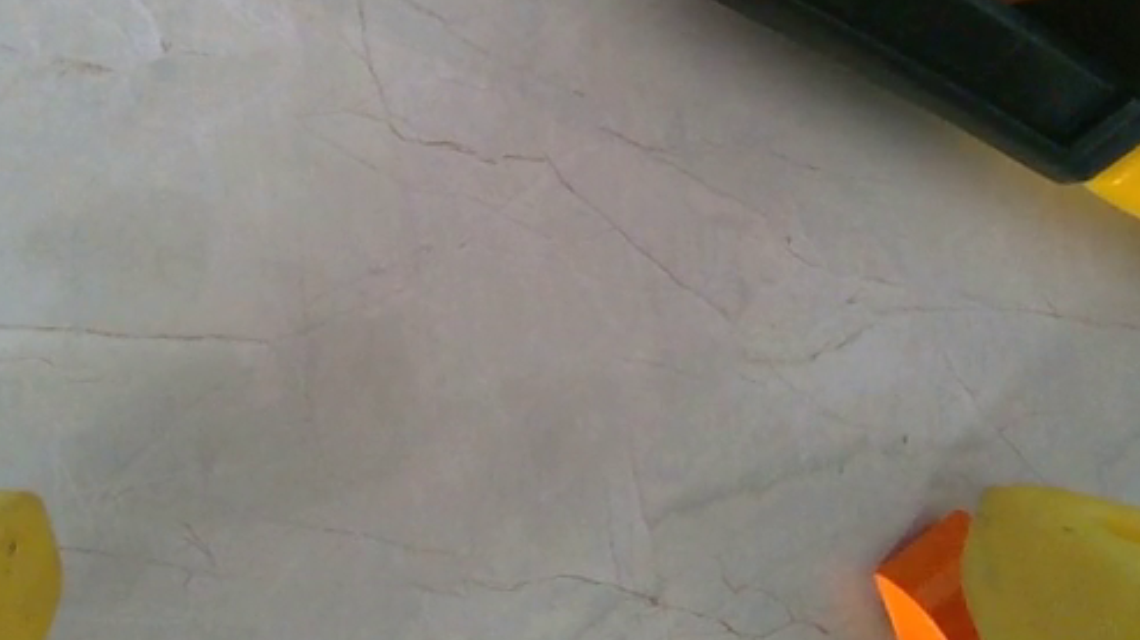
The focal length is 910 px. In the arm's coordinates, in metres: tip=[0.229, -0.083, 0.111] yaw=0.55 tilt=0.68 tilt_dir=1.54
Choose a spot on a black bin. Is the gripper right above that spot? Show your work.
Black bin: pixel (886, 17)
Where the gripper would land: (308, 415)
Offset right in the image ≈ 0.113 m
Offset up in the image ≈ 0.082 m
Image right, in the arm's axes = (cos(yaw), sin(yaw)) = (cos(0.55), sin(0.55)) = (0.853, 0.523)
Image up, in the arm's axes = (-sin(yaw), cos(yaw)) = (-0.523, 0.853)
Move = offset right × image right + offset up × image up = 0.113 × (0.853, 0.523) + 0.082 × (-0.523, 0.853) = (0.054, 0.129) m
New position = tip + move = (0.229, -0.083) + (0.054, 0.129) = (0.283, 0.046) m
Distance to move = √(0.054² + 0.129²) = 0.140 m
Lined up (within 0.02 m)? 0.140 ≥ 0.02, so no
